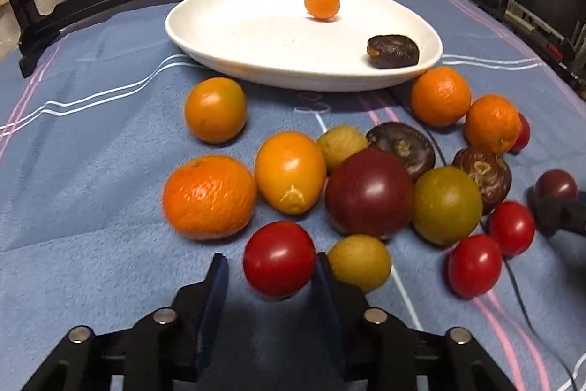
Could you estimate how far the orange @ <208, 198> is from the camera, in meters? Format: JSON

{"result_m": 0.112}

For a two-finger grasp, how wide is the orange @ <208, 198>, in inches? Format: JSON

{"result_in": 1.6}

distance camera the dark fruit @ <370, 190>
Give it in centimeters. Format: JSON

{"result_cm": 10.9}

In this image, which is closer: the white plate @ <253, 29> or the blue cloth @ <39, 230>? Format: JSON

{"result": "blue cloth"}

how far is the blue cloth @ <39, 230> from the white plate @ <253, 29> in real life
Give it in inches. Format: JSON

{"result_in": 9.9}

